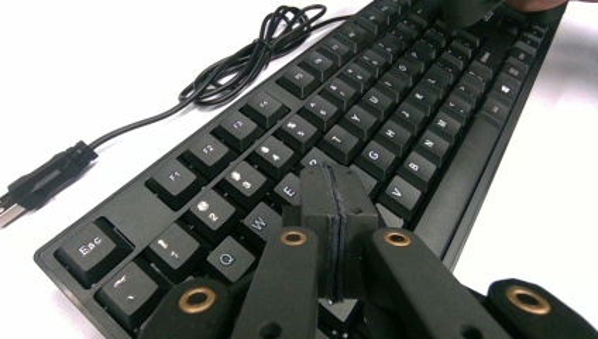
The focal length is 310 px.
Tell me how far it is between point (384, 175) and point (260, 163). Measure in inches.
2.3
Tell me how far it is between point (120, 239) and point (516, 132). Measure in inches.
9.2
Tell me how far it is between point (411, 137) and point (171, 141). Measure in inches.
5.0
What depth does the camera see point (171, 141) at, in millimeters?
161
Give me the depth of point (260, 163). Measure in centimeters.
14.0
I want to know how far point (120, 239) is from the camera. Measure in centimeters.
11.4
